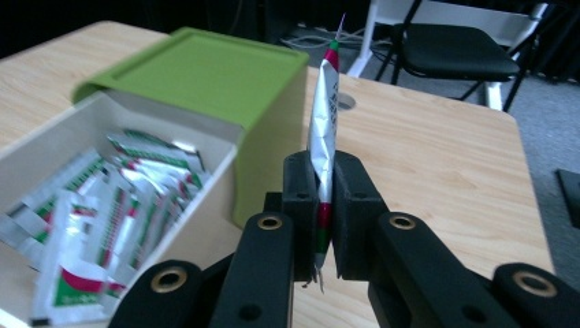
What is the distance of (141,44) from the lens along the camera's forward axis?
56.6 cm

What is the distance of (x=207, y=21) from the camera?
1552 millimetres

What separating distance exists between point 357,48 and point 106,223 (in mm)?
2112

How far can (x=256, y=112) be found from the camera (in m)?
0.200

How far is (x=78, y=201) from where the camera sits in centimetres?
20.7

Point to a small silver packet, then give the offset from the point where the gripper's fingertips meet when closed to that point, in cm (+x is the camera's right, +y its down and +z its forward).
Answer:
(327, 116), offset (0.4, -2.2, -1.4)

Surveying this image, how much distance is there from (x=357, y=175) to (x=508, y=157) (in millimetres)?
380

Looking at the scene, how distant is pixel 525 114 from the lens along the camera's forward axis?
1520 millimetres

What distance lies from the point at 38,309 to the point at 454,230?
1.096 ft

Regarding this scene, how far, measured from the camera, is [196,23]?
1532mm

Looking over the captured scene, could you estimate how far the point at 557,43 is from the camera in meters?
1.663

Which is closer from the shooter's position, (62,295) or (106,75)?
(62,295)

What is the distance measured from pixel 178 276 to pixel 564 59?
7.804 ft

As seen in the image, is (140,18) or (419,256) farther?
(140,18)

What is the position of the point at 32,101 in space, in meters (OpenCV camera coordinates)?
(-0.363, -0.088, 0.417)

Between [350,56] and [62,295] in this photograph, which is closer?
[62,295]

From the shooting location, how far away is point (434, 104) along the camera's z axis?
0.454 meters

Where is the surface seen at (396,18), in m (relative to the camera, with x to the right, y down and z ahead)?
(0.614, -0.839, 1.705)
